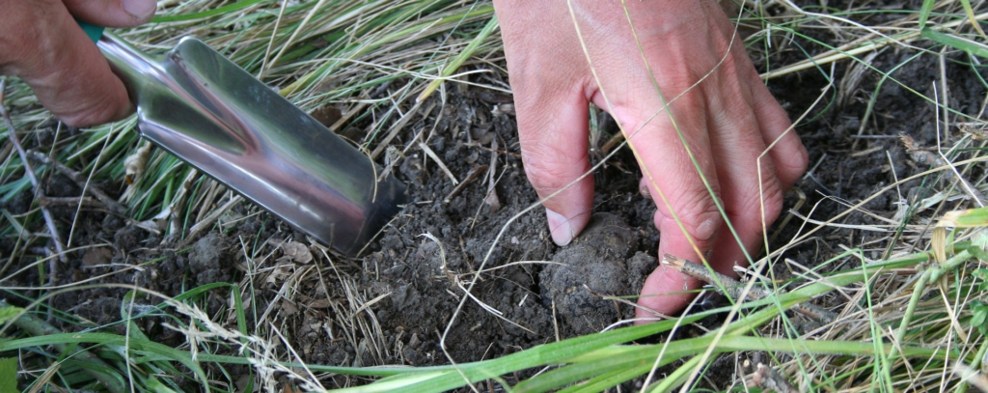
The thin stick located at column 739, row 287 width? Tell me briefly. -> Just about 4 millimeters.
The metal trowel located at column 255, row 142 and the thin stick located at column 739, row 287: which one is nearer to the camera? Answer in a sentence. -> I'd say the thin stick.
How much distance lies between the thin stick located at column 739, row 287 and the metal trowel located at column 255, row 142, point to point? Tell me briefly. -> Somewhere around 187 millimeters.
